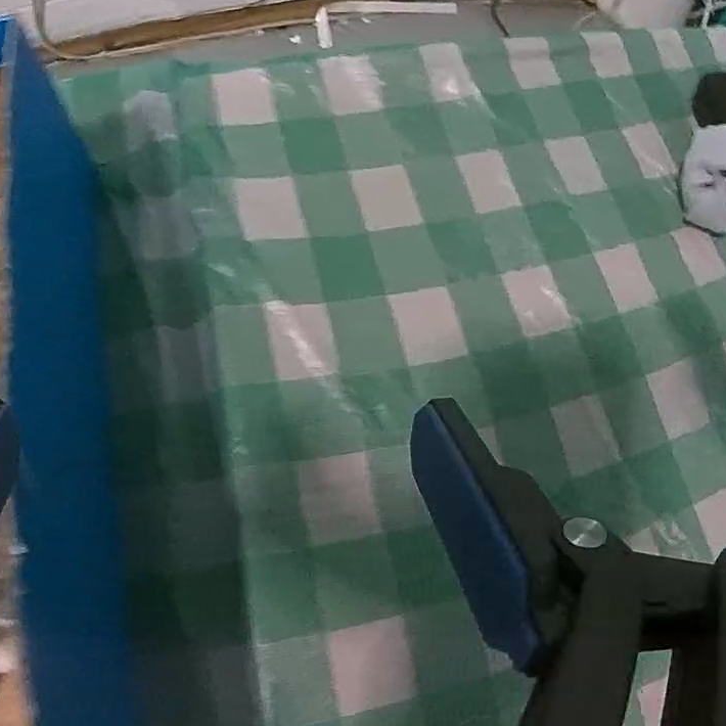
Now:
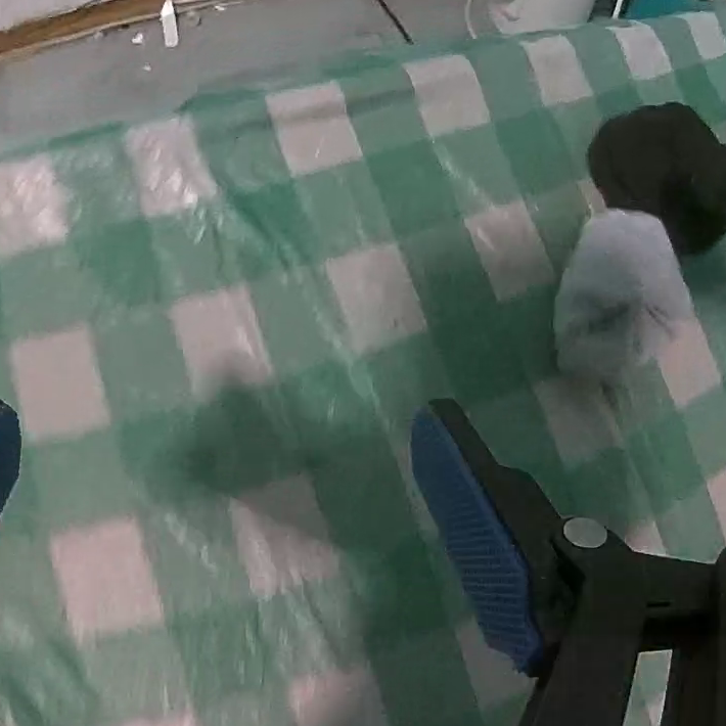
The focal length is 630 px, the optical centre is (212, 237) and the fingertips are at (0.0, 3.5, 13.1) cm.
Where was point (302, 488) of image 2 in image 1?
[546, 272]
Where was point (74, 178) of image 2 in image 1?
[385, 71]
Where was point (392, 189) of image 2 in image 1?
[579, 105]
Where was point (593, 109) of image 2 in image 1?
[694, 73]
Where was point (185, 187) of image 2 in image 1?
[458, 86]
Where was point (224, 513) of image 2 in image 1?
[501, 285]
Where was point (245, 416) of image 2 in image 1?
[509, 226]
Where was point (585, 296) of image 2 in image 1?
[701, 166]
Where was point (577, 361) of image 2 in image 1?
[697, 211]
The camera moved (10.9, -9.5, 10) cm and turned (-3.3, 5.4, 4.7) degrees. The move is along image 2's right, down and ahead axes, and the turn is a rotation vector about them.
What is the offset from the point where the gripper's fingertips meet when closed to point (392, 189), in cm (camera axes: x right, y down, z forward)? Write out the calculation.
Same point in image 1: (579, 105)
Lens distortion: too large to triangulate
Estimated depth ~ 23.5 cm
Right of the camera ~ 6.9 cm
Down from the camera ~ -1.9 cm
From the fingertips = (right, down, depth) - fingertips = (6.9, -1.9, 23.5) - (0.0, 3.5, 13.1) = (6.9, -5.4, 10.4) cm
Between the fingers? no
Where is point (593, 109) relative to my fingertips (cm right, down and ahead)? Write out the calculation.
Same point in image 1: (694, 73)
Lens distortion: too large to triangulate
Estimated depth ~ 24.1 cm
Right of the camera ~ 17.1 cm
Down from the camera ~ -5.7 cm
From the fingertips = (right, down, depth) - fingertips = (17.1, -5.7, 24.1) - (0.0, 3.5, 13.1) = (17.1, -9.2, 11.0) cm
Between the fingers? no
